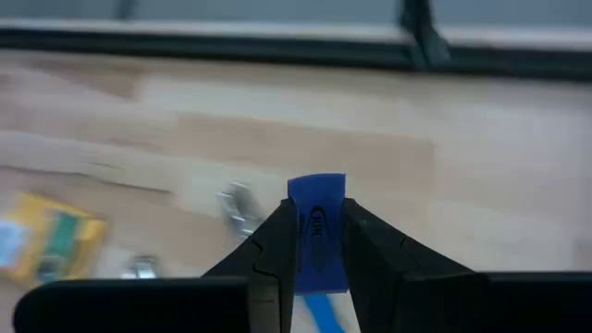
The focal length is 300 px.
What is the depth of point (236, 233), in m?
0.246
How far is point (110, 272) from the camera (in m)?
0.265
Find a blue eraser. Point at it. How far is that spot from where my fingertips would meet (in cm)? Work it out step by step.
Where the fingertips would meet: pixel (322, 216), depth ≈ 10.9 cm
Blue eraser: pixel (315, 190), depth ≈ 10.4 cm
Forward = object depth − fingertip depth = 10.4 − 10.9 = -0.5 cm
Right of the fingertips ≈ -0.3 cm
Down from the fingertips ≈ -1.0 cm
Total distance = √(forward² + right² + down²) = √((-0.5)² + (-0.3)² + (-1.0)²) = 1.2 cm
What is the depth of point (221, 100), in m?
0.283
